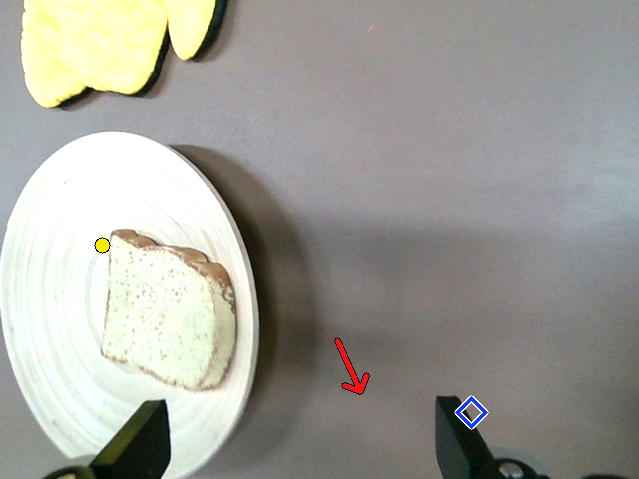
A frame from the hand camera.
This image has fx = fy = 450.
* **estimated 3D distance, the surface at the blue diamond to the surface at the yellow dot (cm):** 35
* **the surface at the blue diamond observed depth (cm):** 30
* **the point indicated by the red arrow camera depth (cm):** 34
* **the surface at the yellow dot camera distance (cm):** 43
